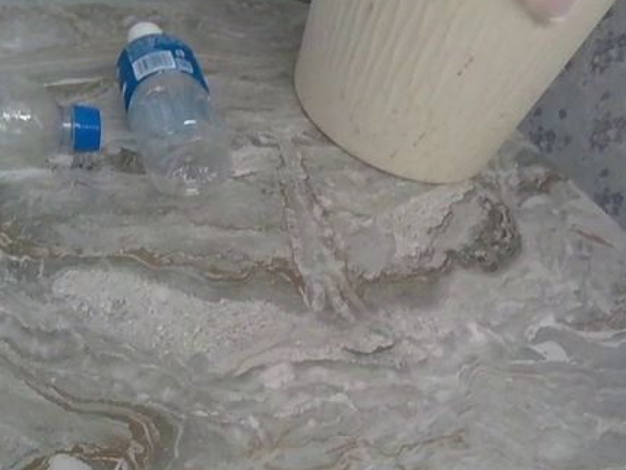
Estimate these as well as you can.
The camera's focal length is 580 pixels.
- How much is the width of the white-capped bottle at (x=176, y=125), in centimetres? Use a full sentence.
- Measured across, the white-capped bottle at (x=176, y=125) comes to 6.2 centimetres.
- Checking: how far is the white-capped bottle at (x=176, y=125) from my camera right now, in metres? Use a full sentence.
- From where the picture was taken, the white-capped bottle at (x=176, y=125) is about 0.390 metres away.
